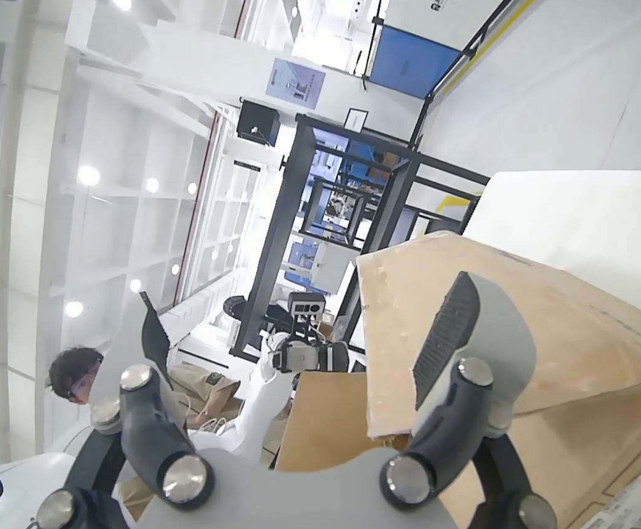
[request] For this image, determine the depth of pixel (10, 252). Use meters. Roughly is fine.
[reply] I'd estimate 3.03 meters.
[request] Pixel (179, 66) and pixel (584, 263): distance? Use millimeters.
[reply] Roughly 4011 millimeters.
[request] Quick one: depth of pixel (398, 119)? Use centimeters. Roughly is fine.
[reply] Maybe 311 centimeters.
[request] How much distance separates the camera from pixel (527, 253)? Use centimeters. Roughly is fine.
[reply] Depth: 48 centimeters.
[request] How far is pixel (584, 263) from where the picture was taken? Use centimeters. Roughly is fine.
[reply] I'd estimate 37 centimeters.
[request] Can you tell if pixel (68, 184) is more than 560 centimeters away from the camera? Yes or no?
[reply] no
